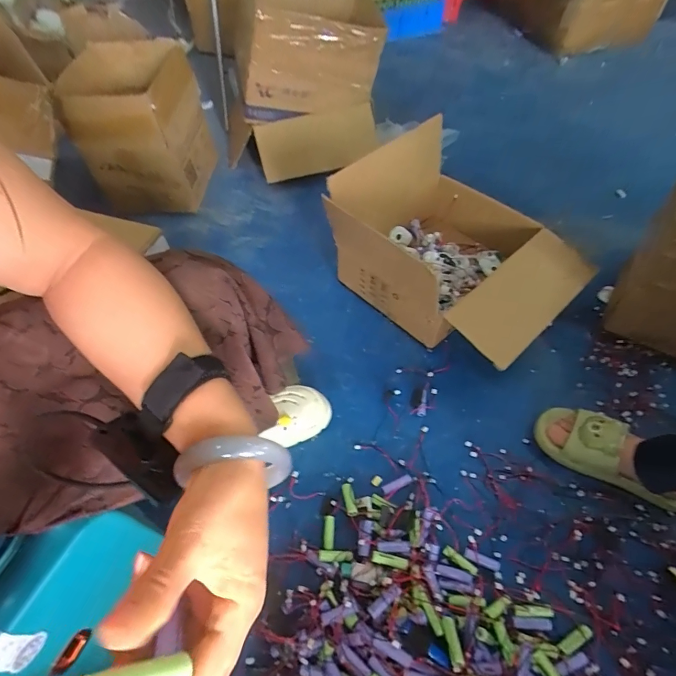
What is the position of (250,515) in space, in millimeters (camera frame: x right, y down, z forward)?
(-49, 99, 230)

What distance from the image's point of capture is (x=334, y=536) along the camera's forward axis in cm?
62.7

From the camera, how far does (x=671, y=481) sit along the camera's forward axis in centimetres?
47.4

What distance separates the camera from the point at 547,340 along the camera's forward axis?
840mm

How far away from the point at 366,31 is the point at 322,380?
782 millimetres

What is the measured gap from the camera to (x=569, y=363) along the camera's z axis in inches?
32.12

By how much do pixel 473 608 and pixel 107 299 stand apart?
0.594 m

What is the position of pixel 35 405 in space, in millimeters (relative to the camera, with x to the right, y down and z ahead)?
(-255, 57, 347)

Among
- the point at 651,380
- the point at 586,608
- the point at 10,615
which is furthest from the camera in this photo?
the point at 651,380

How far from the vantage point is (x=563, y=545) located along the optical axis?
0.618 meters

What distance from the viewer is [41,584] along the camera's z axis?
0.374m

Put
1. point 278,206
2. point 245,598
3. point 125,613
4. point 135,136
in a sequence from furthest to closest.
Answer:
point 278,206
point 135,136
point 245,598
point 125,613

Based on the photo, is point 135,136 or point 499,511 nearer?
point 499,511

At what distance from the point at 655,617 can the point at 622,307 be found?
506mm

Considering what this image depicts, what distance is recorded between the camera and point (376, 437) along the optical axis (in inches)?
28.58

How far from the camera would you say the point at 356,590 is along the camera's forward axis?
22.40 inches

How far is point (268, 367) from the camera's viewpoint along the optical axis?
1.392 ft

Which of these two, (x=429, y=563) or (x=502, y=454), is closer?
(x=429, y=563)

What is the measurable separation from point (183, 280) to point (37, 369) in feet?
0.468

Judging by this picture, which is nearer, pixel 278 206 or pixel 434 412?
pixel 434 412

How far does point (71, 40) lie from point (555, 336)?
1674 millimetres

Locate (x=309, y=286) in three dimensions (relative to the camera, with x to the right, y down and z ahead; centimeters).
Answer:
(-6.5, -11.8, 95.3)

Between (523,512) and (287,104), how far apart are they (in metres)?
1.045
